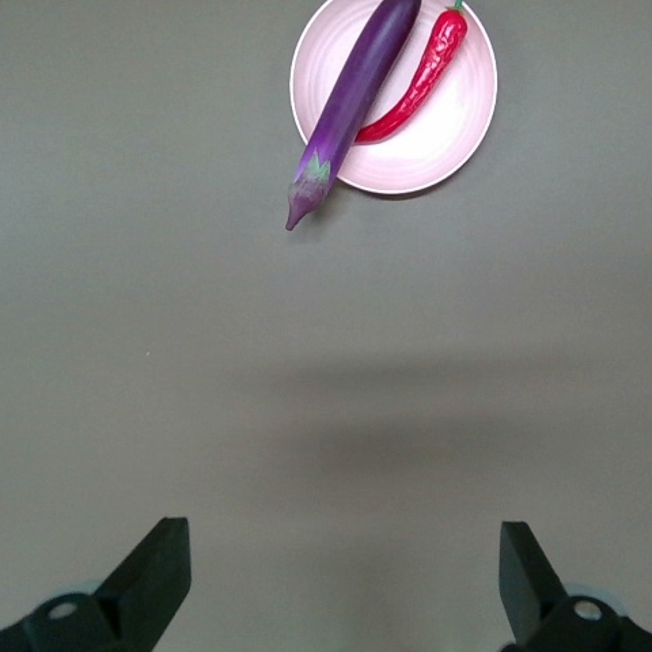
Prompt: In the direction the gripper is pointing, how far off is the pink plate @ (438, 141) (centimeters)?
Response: 37.5 cm

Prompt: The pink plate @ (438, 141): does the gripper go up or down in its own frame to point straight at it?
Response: up

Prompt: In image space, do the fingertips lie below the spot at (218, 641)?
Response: no

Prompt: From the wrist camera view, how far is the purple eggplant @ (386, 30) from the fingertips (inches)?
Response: 17.7 in

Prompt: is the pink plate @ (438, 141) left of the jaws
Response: no

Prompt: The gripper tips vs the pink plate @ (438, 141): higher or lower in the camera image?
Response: lower

